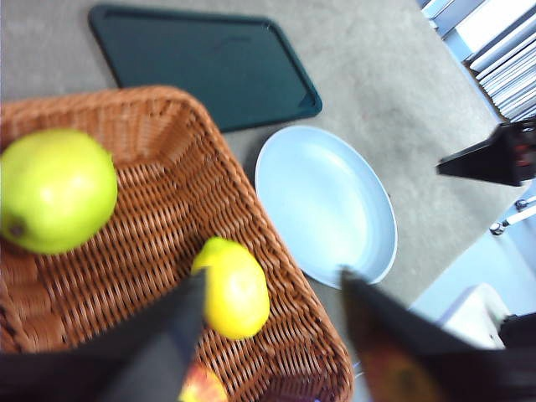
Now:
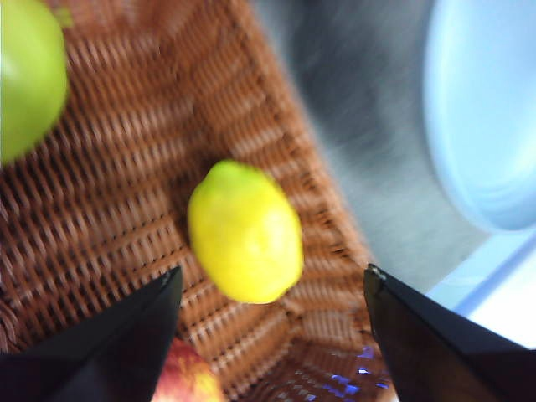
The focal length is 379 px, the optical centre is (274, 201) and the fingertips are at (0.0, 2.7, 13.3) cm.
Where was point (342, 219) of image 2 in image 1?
[297, 271]
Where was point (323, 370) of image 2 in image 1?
[297, 395]
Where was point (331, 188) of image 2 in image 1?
[287, 251]
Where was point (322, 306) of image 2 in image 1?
[290, 343]
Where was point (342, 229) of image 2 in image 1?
[298, 278]
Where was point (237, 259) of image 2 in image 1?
[228, 298]
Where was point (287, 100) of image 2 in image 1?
[253, 195]
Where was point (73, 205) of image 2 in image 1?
[112, 278]
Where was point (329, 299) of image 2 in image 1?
[295, 336]
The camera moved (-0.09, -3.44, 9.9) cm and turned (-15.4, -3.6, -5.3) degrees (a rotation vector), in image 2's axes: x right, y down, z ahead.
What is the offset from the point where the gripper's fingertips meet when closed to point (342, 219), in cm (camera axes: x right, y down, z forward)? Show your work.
In image 1: (297, 271)
Lens distortion: small
With the camera's turn undone = (297, 271) rotated by (15.4, 3.6, 5.3) degrees = (319, 171)
Parallax in y = 171 - 219 = -48 px
Pixels from centre = 171 - 201 = -30 px
Depth = (focal length * move down - pixels from centre * move ahead) / parallax = (379 * (-3.44) - (-30) * 9.9) / (-48) = (-1303.76 - (-297)) / (-48) = -1006.76 / (-48) = 21.0 cm
Right of the camera = (x - centre x) * depth / focal length = (342 - 274) * 21.0 / 379 = 3.8 cm
Down from the camera = (y - centre y) * depth / focal length = (219 - 201) * 21.0 / 379 = 1.0 cm
From the fingertips = (right, down, depth) - fingertips = (3.8, 1.0, 21.0) - (0.0, 2.7, 13.3) = (3.8, -1.7, 7.7) cm
Between the fingers? no
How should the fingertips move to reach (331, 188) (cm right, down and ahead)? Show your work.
In image 1: (287, 251)
Lens distortion: small
With the camera's turn undone = (287, 251) rotated by (15.4, 3.6, 5.3) degrees = (311, 151)
Parallax in y = 151 - 188 = -37 px
Pixels from centre = 151 - 201 = -50 px
Depth = (focal length * move down - pixels from centre * move ahead) / parallax = (379 * (-3.44) - (-50) * 9.9) / (-37) = (-1303.76 - (-495)) / (-37) = -808.76 / (-37) = 21.9 cm
Right of the camera = (x - centre x) * depth / focal length = (331 - 274) * 21.9 / 379 = 3.3 cm
Down from the camera = (y - centre y) * depth / focal length = (188 - 201) * 21.9 / 379 = -0.8 cm
From the fingertips = (right, down, depth) - fingertips = (3.3, -0.8, 21.9) - (0.0, 2.7, 13.3) = (3.3, -3.5, 8.6) cm
Between the fingers? no
